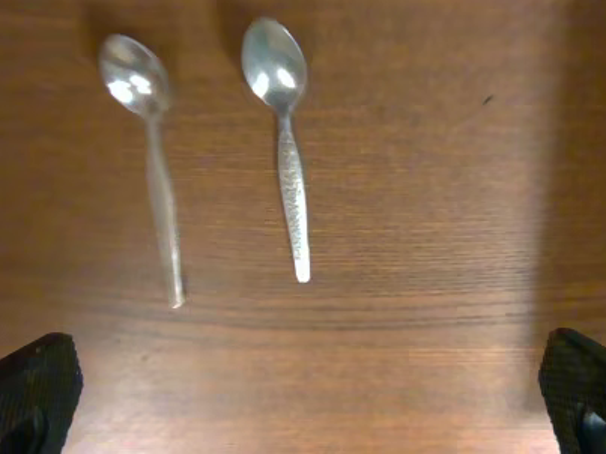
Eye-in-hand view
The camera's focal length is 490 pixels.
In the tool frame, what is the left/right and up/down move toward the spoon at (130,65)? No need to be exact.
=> 3 in left and 1 in up
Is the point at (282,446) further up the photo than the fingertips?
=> No
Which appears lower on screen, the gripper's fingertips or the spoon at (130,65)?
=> The gripper's fingertips
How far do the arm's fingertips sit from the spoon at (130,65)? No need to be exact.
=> Approximately 7 in
